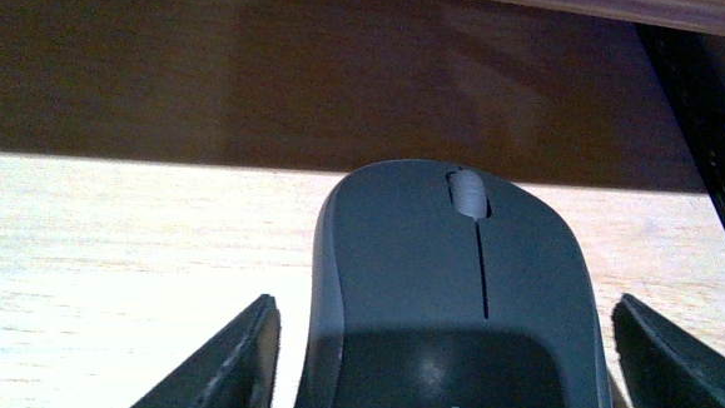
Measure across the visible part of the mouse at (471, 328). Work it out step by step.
Physical size ≈ 5.2 cm
Edge pixels: (309, 328), (599, 328)
Apparent size = 599 - 309 = 290 px
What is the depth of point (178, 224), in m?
0.12
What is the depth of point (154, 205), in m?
0.12
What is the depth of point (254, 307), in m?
0.09
